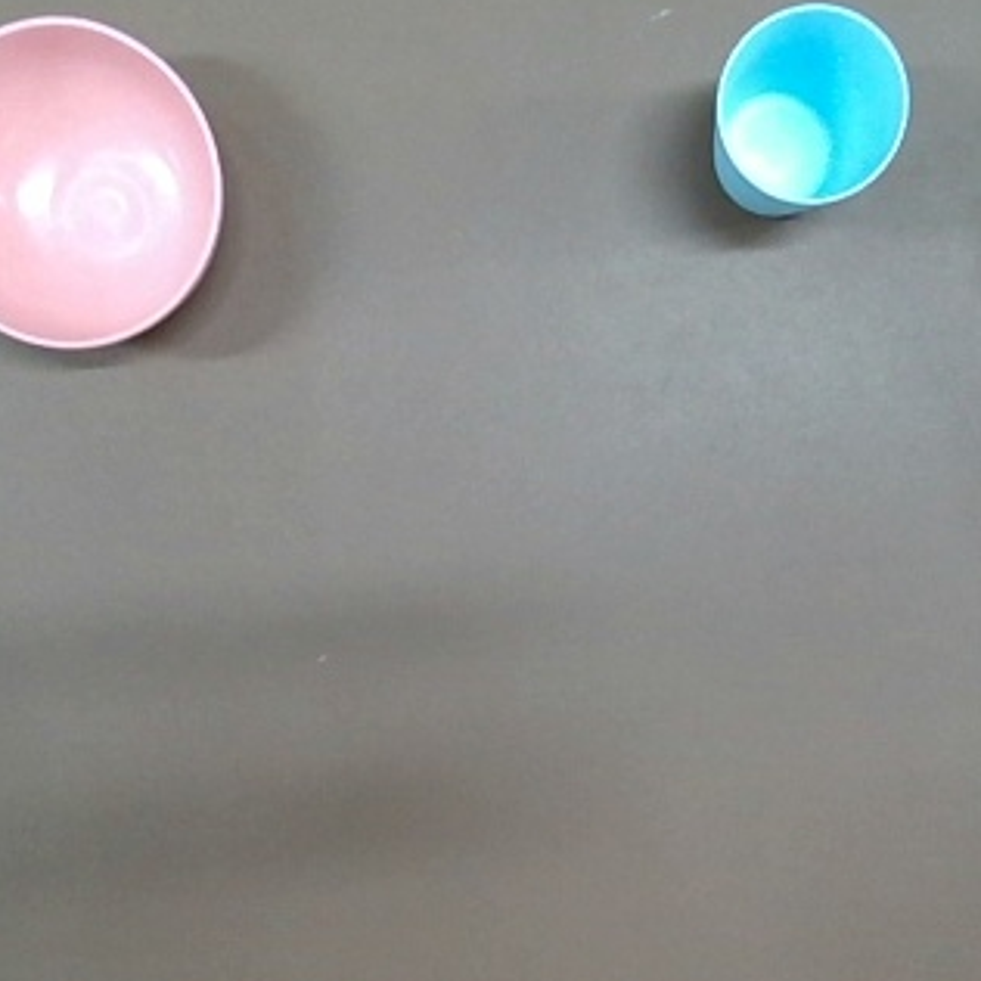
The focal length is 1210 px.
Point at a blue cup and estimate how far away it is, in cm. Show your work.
Location: (811, 103)
Endpoints: (718, 110), (908, 110)
Apparent span = 908 − 718 = 190 px
Physical span ≈ 8.5 cm
Distance from the camera = focal length × physical span / apparent span = 1210 × 8.5 / 190 = 54.1 cm
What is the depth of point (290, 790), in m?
0.60
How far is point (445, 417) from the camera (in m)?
0.57
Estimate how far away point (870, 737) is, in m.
0.59
